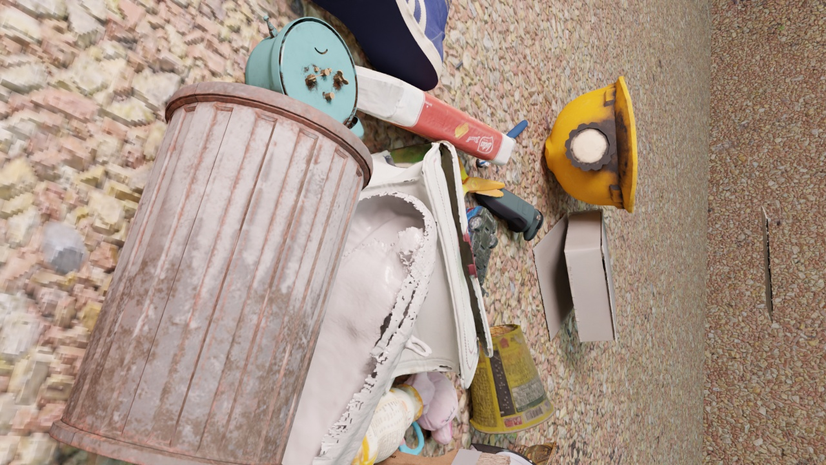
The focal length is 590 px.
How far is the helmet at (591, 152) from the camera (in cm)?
91.8
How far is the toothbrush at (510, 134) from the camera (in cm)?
80.4
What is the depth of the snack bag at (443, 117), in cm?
59.4
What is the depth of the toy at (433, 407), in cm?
61.2
